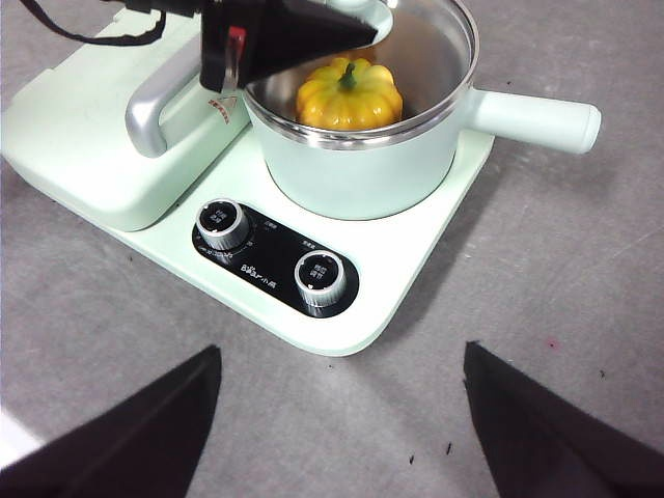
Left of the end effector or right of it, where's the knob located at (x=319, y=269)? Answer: Left
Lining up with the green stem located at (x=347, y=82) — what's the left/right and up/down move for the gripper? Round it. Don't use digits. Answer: Right by zero centimetres and up by six centimetres
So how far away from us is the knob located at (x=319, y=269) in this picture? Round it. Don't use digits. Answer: Thirty-one centimetres
